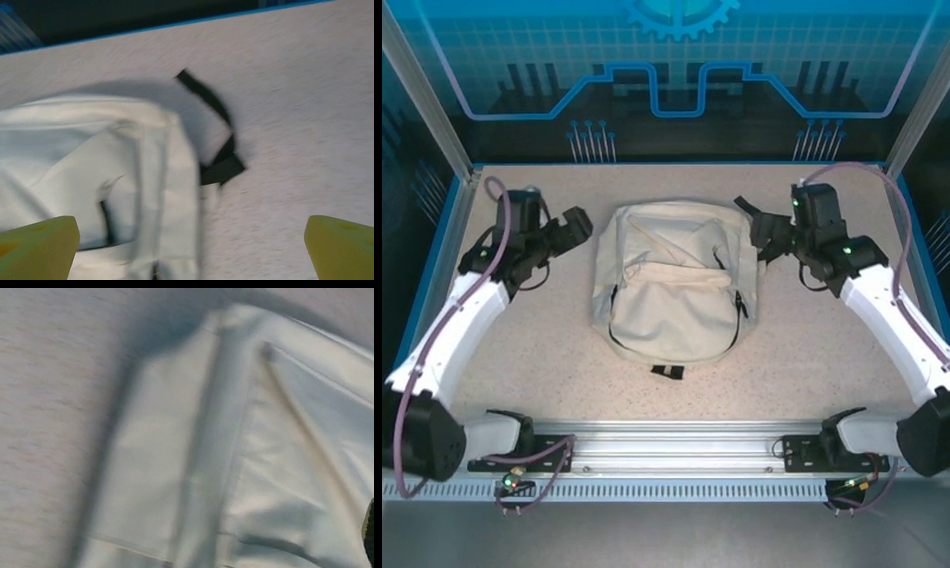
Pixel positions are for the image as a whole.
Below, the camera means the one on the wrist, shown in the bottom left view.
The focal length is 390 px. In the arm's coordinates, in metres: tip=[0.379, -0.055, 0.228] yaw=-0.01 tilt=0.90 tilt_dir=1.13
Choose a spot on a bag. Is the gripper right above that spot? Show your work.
Bag: at (294, 464)
Going straight down, the gripper lands at: (28, 506)
Error right in the picture ≈ 0.165 m
Error up in the picture ≈ 0.029 m
Picture right, in the arm's axes = (cos(yaw), sin(yaw)) = (cos(-0.01), sin(-0.01)) = (1.000, -0.010)
Picture up, in the arm's axes = (-sin(yaw), cos(yaw)) = (0.010, 1.000)
Move = error right * picture right + error up * picture up = 0.165 * (1.000, -0.010) + 0.029 * (0.010, 1.000) = (0.165, 0.027) m
New position = tip + move = (0.379, -0.055) + (0.165, 0.027) = (0.544, -0.028) m
Distance to move = sqrt(0.165^2 + 0.027^2) = 0.167 m
Lined up (within 0.02 m)? 0.167 >= 0.02, so no
